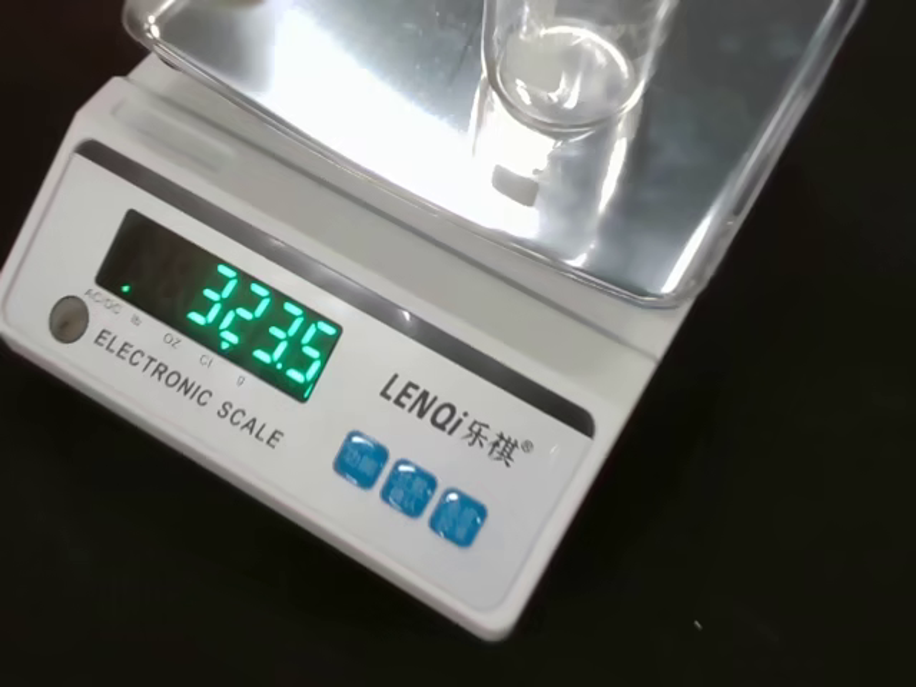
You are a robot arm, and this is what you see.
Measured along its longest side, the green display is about 7.5 cm.
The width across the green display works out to 2.4 cm.
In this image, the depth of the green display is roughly 25.9 cm.
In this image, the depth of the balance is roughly 25.4 cm.
